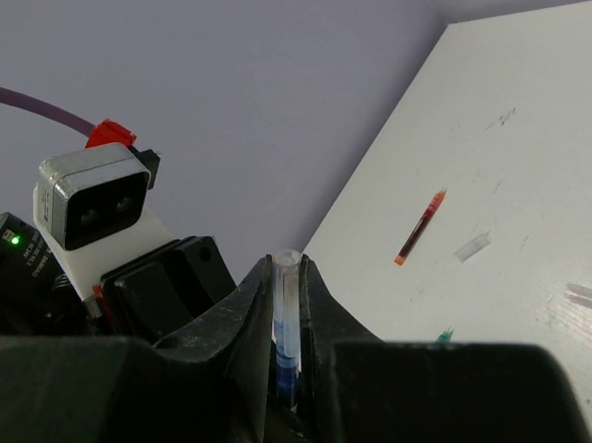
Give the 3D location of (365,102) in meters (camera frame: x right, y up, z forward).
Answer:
(0.129, 0.221, 0.740)

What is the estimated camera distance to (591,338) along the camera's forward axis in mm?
335

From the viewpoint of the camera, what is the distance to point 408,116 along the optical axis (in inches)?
27.14

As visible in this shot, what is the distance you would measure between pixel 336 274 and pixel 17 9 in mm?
576

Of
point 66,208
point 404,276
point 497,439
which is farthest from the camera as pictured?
point 404,276

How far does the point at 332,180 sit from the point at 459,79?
10.91 inches

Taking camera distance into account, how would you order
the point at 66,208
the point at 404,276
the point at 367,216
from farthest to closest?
the point at 367,216 → the point at 404,276 → the point at 66,208

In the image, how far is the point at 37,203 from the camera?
18.2cm

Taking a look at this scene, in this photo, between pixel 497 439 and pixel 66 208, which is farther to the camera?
pixel 66 208

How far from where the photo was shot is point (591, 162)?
0.401 m

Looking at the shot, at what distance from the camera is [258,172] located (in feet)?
2.311

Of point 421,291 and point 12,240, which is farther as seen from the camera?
point 421,291

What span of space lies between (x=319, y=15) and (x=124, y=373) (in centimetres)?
72.3

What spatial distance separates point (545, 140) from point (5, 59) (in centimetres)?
68.7

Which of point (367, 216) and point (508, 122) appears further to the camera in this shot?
point (367, 216)

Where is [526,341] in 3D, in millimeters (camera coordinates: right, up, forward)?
(220, -114, 375)

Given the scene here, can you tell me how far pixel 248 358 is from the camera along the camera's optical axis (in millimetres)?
82

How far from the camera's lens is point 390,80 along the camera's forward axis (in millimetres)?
746

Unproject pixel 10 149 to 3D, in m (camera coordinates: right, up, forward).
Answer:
(-0.400, 0.101, 0.558)

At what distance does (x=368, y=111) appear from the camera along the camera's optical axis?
0.748m

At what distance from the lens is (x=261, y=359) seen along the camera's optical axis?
10.5 cm

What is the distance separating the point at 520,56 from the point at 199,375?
2.113ft

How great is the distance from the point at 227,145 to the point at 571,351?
0.539m
